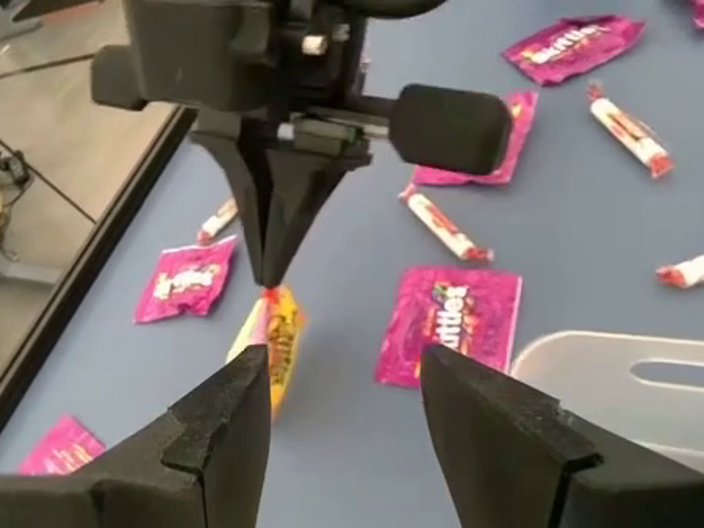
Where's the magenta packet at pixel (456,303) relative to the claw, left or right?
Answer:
Right
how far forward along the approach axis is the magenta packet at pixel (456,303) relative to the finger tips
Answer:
7.3 inches
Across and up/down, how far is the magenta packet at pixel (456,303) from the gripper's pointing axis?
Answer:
Right: 3.3 inches and down: 2.3 inches
